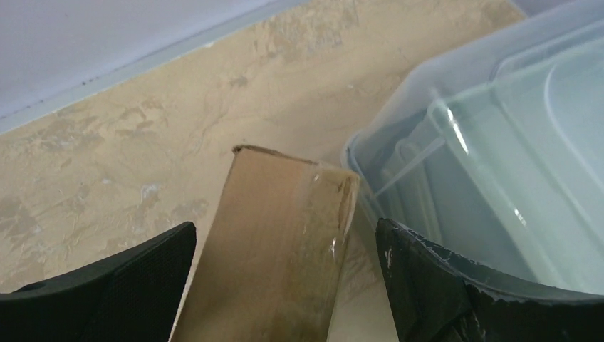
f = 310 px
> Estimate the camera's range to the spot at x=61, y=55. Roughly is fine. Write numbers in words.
thirty-four centimetres
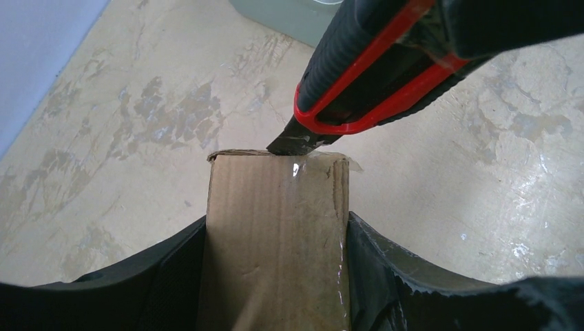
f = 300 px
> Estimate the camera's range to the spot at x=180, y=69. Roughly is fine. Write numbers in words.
forty-one centimetres
